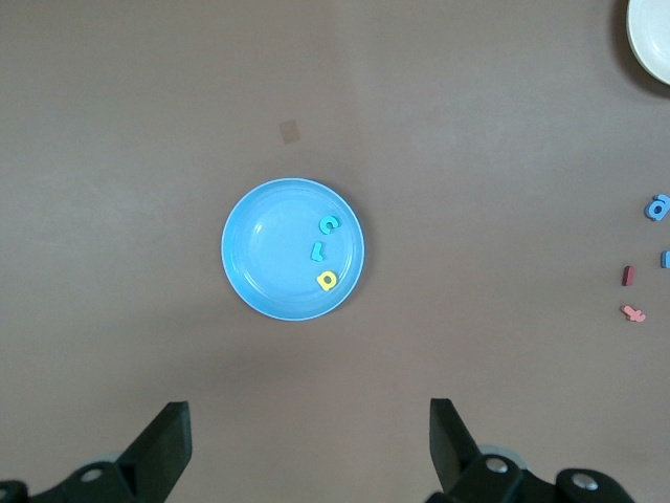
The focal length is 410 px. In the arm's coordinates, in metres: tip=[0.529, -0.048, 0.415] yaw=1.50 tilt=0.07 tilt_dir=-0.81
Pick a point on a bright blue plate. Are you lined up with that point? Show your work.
Bright blue plate: pixel (273, 266)
Where the gripper would land: (344, 260)
Offset right in the picture ≈ -0.101 m
Offset up in the picture ≈ -0.008 m
Picture right, in the arm's axes = (cos(yaw), sin(yaw)) = (cos(1.50), sin(1.50)) = (0.071, 0.997)
Picture up, in the arm's axes = (-sin(yaw), cos(yaw)) = (-0.997, 0.071)
Move = offset right * picture right + offset up * picture up = -0.101 * (0.071, 0.997) + (-0.008) * (-0.997, 0.071) = (0.001, -0.101) m
Target = tip + move = (0.529, -0.048) + (0.001, -0.101) = (0.530, -0.149) m
Distance to move = sqrt(0.001^2 + (-0.101)^2) = 0.101 m
Lined up (within 0.02 m)? 0.101 >= 0.02, so no
